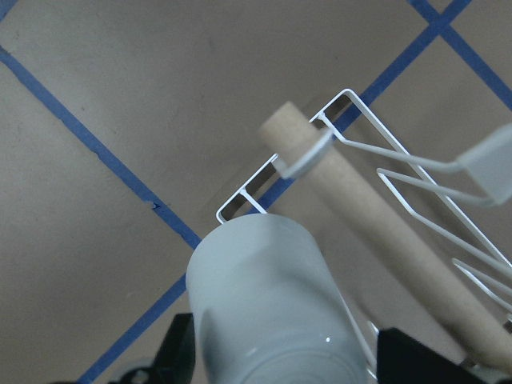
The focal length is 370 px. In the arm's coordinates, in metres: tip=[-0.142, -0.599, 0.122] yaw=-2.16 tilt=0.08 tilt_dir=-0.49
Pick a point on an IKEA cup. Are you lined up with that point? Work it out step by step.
IKEA cup: pixel (263, 280)
Spot straight below the gripper: (284, 325)
Gap right in the picture ~ -0.008 m
Gap up in the picture ~ 0.023 m
Picture right, in the arm's axes = (cos(yaw), sin(yaw)) = (cos(-2.16), sin(-2.16)) = (-0.556, -0.831)
Picture up, in the arm's axes = (-sin(yaw), cos(yaw)) = (0.831, -0.556)
Move = gap right * picture right + gap up * picture up = -0.008 * (-0.556, -0.831) + 0.023 * (0.831, -0.556) = (0.024, -0.006) m
Target = tip + move = (-0.142, -0.599) + (0.024, -0.006) = (-0.118, -0.605) m
Length of the move = sqrt(0.024**2 + (-0.006)**2) = 0.025 m
Lined up (within 0.02 m)? 0.025 >= 0.02, so no
